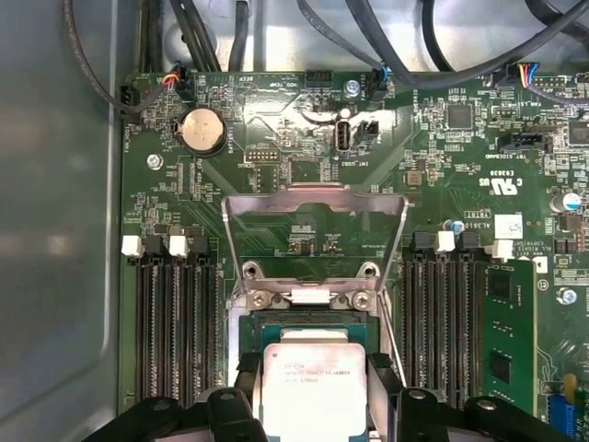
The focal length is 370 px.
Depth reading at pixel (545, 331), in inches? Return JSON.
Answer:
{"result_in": 6.7}
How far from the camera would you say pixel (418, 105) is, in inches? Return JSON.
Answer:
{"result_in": 6.9}
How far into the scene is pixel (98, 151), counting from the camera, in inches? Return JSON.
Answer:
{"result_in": 6.3}
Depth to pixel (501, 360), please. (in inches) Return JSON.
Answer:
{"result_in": 5.9}
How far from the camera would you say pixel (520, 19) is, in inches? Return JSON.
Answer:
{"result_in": 7.4}
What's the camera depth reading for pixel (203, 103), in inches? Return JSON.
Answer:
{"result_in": 6.9}
